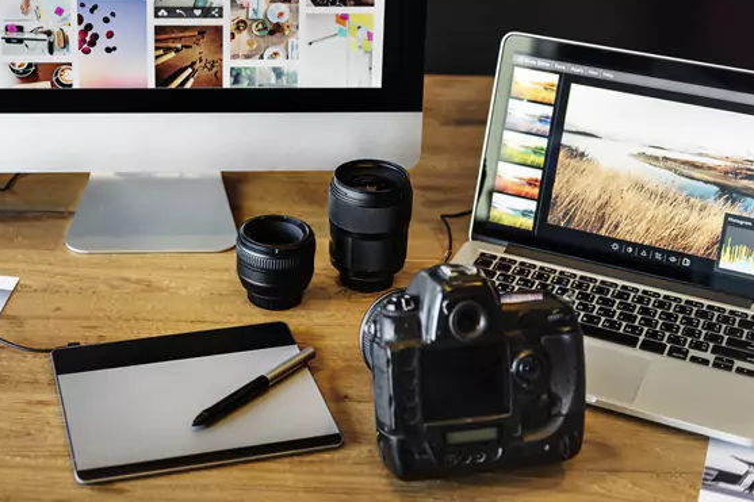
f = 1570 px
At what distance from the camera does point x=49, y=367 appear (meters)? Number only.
1.27
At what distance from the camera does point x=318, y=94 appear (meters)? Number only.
1.43
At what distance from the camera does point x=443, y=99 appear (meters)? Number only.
1.85
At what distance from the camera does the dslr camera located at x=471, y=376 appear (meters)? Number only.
1.14
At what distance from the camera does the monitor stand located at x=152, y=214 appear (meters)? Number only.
1.50
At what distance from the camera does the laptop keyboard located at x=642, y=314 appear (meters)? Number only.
1.32
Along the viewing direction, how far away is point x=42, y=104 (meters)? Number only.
1.41
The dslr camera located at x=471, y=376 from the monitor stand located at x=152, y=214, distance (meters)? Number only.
0.46
